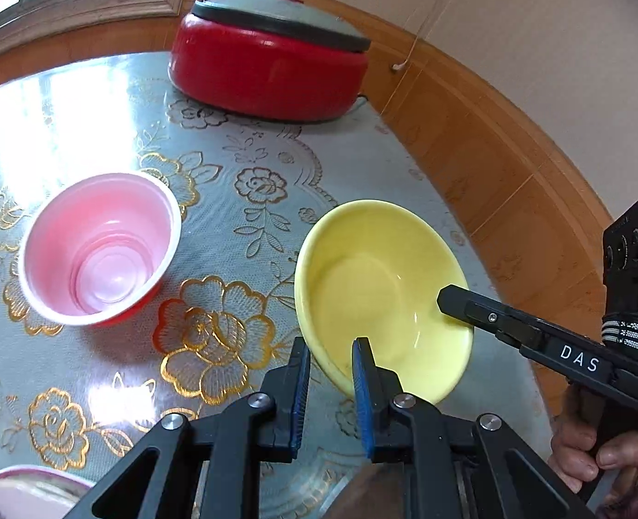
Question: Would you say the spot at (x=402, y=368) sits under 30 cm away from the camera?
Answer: yes

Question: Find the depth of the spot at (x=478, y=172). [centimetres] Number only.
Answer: 99.6

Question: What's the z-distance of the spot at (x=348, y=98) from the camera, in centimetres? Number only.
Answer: 38.6

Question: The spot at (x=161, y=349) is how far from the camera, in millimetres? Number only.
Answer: 164

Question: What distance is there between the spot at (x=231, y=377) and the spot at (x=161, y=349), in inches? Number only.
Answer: 2.0

